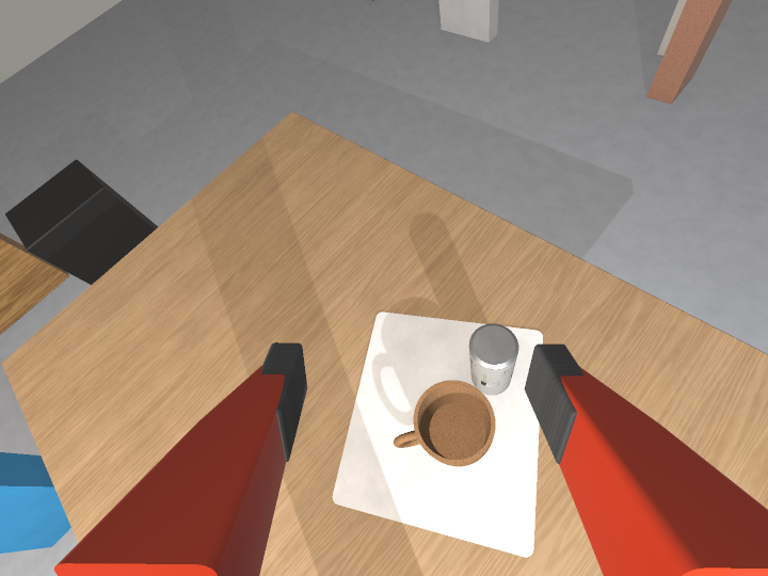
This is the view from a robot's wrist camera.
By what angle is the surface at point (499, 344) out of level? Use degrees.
0
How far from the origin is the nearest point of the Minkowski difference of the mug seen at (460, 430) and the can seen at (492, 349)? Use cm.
1.5
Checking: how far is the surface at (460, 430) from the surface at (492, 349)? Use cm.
15.4
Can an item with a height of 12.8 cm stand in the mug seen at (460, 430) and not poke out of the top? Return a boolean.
false
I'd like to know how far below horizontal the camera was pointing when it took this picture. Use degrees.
59
